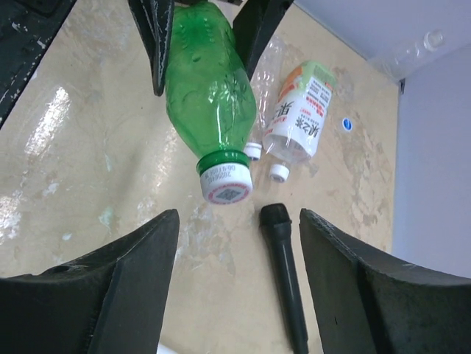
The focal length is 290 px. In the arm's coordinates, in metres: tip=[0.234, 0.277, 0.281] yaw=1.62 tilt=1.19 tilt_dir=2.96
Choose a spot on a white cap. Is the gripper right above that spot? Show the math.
White cap: pixel (226, 182)
Spot straight below the gripper: (137, 239)
Offset right in the picture: about -0.004 m
Offset up in the picture: about 0.019 m
Picture right, in the arm's axes = (cos(yaw), sin(yaw)) = (cos(1.62), sin(1.62)) = (-0.049, 0.999)
Picture up, in the arm's axes = (-sin(yaw), cos(yaw)) = (-0.999, -0.049)
Move = offset right * picture right + offset up * picture up = -0.004 * (-0.049, 0.999) + 0.019 * (-0.999, -0.049) = (-0.019, -0.005) m
New position = tip + move = (0.234, 0.277) + (-0.019, -0.005) = (0.215, 0.272) m
Length of the move = sqrt((-0.019)^2 + (-0.005)^2) = 0.01965 m
Lined up (within 0.02 m)? 0.01965 < 0.02, so yes
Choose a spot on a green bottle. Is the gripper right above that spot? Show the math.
Green bottle: pixel (211, 108)
Spot straight below the gripper: (137, 239)
Offset right in the picture: about -0.011 m, after correcting for the viewing angle (in raw pixels, the point is right of the landing spot)
Offset up in the picture: about 0.066 m
Picture right, in the arm's axes = (cos(yaw), sin(yaw)) = (cos(1.62), sin(1.62)) = (-0.049, 0.999)
Picture up, in the arm's axes = (-sin(yaw), cos(yaw)) = (-0.999, -0.049)
Move = offset right * picture right + offset up * picture up = -0.011 * (-0.049, 0.999) + 0.066 * (-0.999, -0.049) = (-0.065, -0.014) m
New position = tip + move = (0.234, 0.277) + (-0.065, -0.014) = (0.169, 0.263) m
Length of the move = sqrt((-0.065)^2 + (-0.014)^2) = 0.066 m
Lined up (within 0.02 m)? 0.066 >= 0.02, so no
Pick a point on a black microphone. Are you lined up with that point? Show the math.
Black microphone: pixel (275, 223)
Spot straight below the gripper: (137, 239)
Offset right in the picture: about 0.188 m
Offset up in the picture: about 0.028 m
Picture right, in the arm's axes = (cos(yaw), sin(yaw)) = (cos(1.62), sin(1.62)) = (-0.049, 0.999)
Picture up, in the arm's axes = (-sin(yaw), cos(yaw)) = (-0.999, -0.049)
Move = offset right * picture right + offset up * picture up = 0.188 * (-0.049, 0.999) + 0.028 * (-0.999, -0.049) = (-0.037, 0.186) m
New position = tip + move = (0.234, 0.277) + (-0.037, 0.186) = (0.197, 0.463) m
Length of the move = sqrt((-0.037)^2 + 0.186^2) = 0.190 m
Lined up (within 0.02 m)? 0.190 >= 0.02, so no
